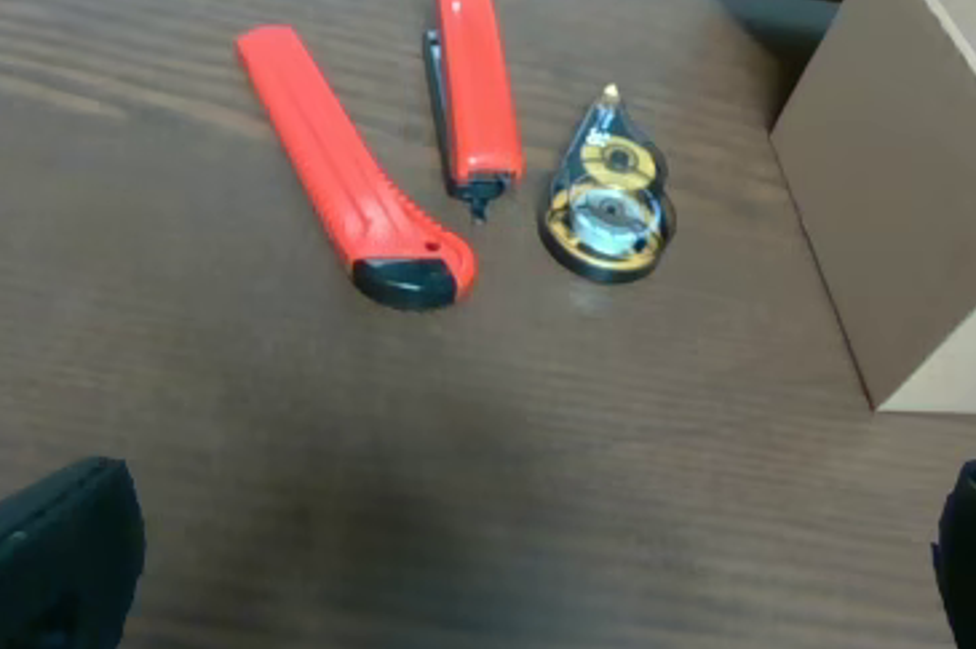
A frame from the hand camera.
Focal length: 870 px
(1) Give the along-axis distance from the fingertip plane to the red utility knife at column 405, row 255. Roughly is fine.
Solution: approx. 162 millimetres
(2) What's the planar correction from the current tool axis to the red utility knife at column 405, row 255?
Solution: left 39 millimetres and down 60 millimetres
